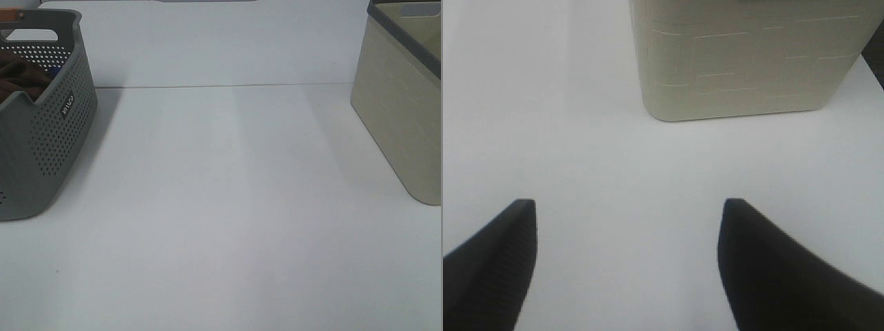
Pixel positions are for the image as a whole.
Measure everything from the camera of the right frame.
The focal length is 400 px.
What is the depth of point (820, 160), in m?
0.41
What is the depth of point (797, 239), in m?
0.36
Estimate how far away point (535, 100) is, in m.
0.47
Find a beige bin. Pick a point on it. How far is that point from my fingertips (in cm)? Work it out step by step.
Where the fingertips would meet: pixel (628, 228), depth ≈ 12.0 cm
Beige bin: pixel (748, 51), depth ≈ 35.3 cm
Forward = object depth − fingertip depth = 35.3 − 12.0 = 23.3 cm
Right of the fingertips ≈ 10.5 cm
Down from the fingertips ≈ -9.5 cm
Total distance = √(forward² + right² + down²) = √(23.3² + 10.5² + (-9.5)²) = 27.3 cm
